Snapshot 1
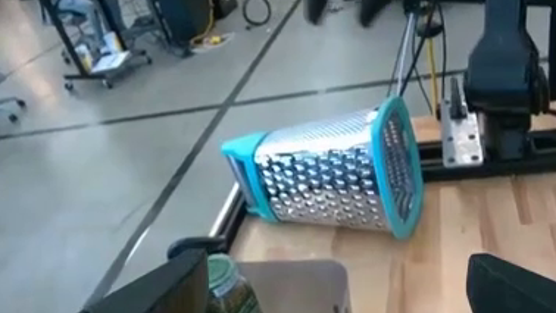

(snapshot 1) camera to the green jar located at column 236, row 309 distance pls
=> 0.44 m
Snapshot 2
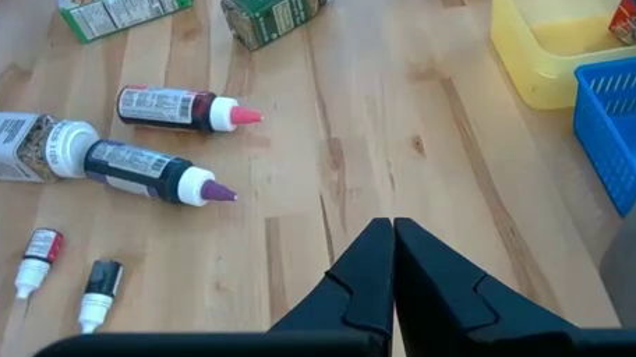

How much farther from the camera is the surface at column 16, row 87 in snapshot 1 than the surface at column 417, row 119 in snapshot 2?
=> 4.34 m
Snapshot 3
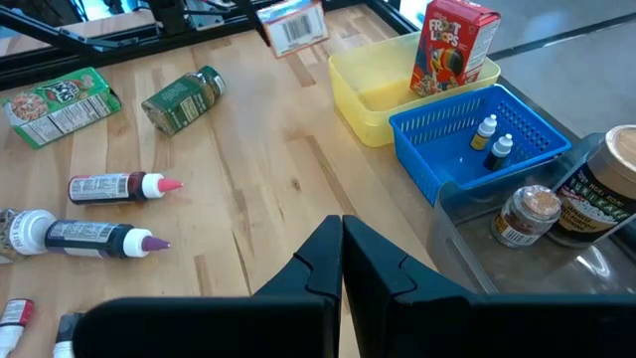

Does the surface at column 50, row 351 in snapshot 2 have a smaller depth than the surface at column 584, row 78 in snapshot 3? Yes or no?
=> yes
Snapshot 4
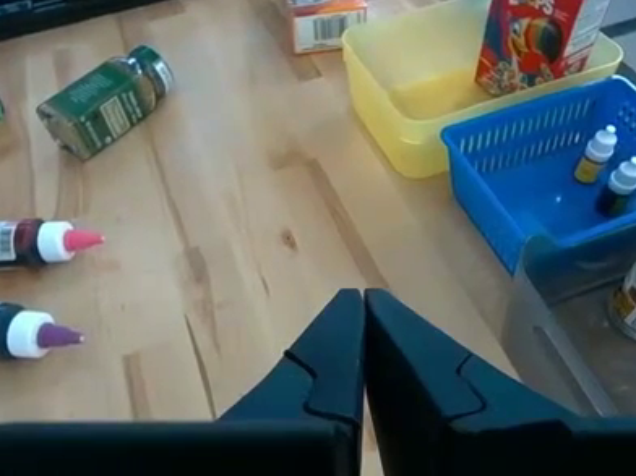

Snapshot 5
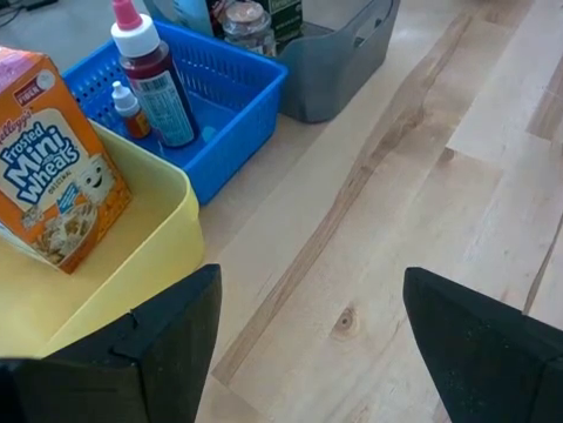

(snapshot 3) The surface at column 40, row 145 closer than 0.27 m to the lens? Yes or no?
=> no
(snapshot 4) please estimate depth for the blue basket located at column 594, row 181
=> 0.39 m
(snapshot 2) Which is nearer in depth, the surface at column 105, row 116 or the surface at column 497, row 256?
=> the surface at column 497, row 256
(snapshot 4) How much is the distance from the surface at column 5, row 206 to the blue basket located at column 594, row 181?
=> 0.45 m
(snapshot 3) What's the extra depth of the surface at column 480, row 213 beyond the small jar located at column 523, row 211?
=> 0.06 m
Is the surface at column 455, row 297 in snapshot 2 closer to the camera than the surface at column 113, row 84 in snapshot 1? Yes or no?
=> yes
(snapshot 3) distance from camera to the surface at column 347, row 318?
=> 0.29 m
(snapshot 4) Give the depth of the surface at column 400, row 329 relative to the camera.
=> 0.08 m
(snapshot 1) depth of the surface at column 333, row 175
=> 0.54 m
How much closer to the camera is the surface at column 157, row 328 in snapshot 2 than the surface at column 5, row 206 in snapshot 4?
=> 0.10 m
